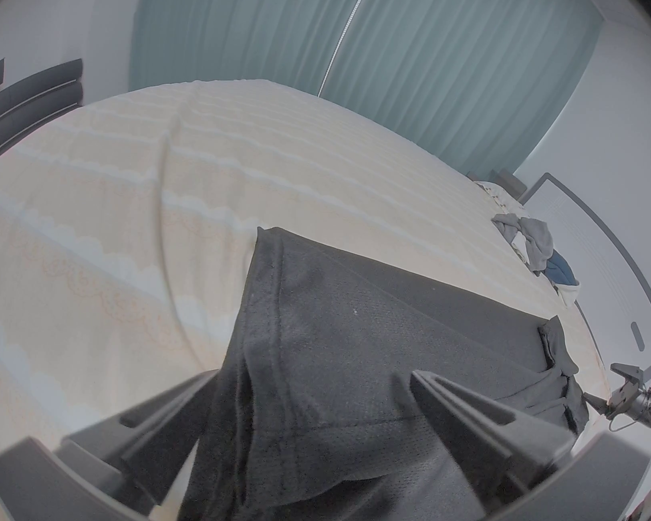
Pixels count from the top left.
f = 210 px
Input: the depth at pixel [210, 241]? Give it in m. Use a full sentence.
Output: Looking through the camera, pixel [210, 241] is about 0.122 m away.
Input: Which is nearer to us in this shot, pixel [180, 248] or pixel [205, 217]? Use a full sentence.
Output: Checking pixel [180, 248] against pixel [205, 217], the one with less depth is pixel [180, 248].
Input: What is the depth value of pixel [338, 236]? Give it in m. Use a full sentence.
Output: Pixel [338, 236] lies at roughly 0.176 m from the camera.
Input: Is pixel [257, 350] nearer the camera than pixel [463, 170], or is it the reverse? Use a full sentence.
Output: Between pixel [257, 350] and pixel [463, 170], the one closer to the camera is pixel [257, 350].
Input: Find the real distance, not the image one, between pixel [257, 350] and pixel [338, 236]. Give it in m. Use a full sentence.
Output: The distance separating pixel [257, 350] and pixel [338, 236] is roughly 0.117 m.
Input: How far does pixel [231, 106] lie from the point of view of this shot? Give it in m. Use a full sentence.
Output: The distance from the camera to pixel [231, 106] is 0.341 m.
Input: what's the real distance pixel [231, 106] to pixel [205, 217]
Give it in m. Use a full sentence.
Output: distance from pixel [231, 106] to pixel [205, 217] is roughly 0.363 m
